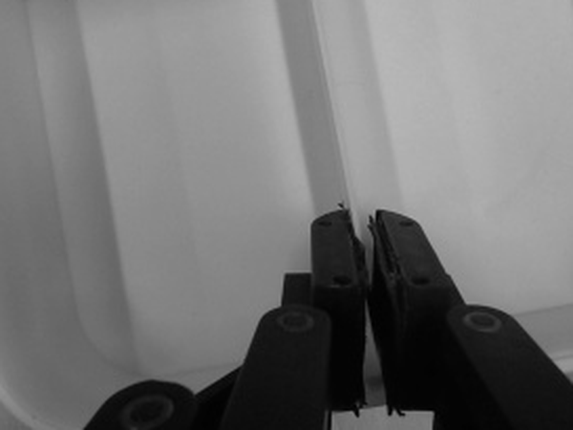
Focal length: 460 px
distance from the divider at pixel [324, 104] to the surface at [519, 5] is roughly 3.8 inches
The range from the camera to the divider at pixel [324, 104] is 7.3 inches.
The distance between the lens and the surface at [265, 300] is 7.4 inches.
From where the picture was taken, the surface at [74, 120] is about 8.0 inches away.
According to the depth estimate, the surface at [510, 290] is 7.1 inches from the camera.
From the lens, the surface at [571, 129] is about 7.2 inches away.
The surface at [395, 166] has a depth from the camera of 7.4 inches.
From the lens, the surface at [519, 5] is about 7.4 inches away.
